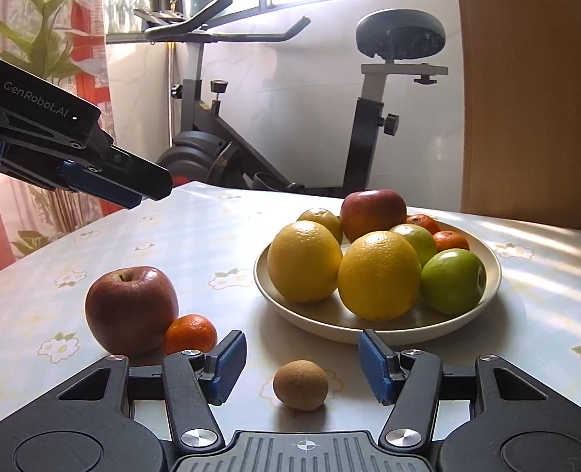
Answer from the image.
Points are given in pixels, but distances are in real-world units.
Query: Give an estimate of the distance between the point at (254, 333) and the point at (148, 82). Answer in a sentence.
Result: The point at (254, 333) and the point at (148, 82) are 1370 millimetres apart.
Query: Along the viewing direction, how far away is the point at (148, 82)? Tell me briefly.
Result: The point at (148, 82) is at a depth of 1264 millimetres.
Query: From this vantage point, how far off is the point at (329, 36)? Answer in a sentence.
Result: From the viewpoint of this photo, the point at (329, 36) is 1015 millimetres away.
Query: nearer the camera? the point at (158, 415) or the point at (488, 348)
Answer in a sentence.
Result: Comparing how far the point at (158, 415) and the point at (488, 348) are from the camera, the nearer is the point at (158, 415).
Query: Compare the depth of the point at (324, 388) and the point at (281, 280); which is closer to the camera? Answer in a sentence.
Result: Of the point at (324, 388) and the point at (281, 280), the shallower in depth is the point at (324, 388).
Query: What is the depth value of the point at (254, 333)? Answer in a sentence.
Result: The camera sees the point at (254, 333) at a depth of 240 millimetres.
